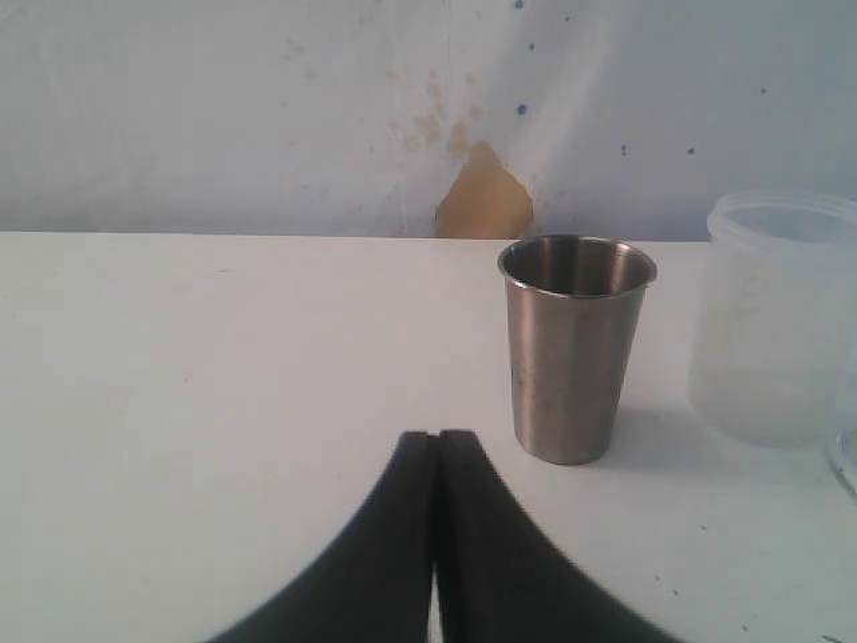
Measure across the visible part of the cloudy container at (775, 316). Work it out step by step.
True size: about 15.9 cm
Opposite edges: (772, 193), (772, 446)
Apparent size = 446 - 193 = 253 px
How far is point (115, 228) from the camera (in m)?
0.765
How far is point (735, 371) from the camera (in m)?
0.404
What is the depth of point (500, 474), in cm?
39.6
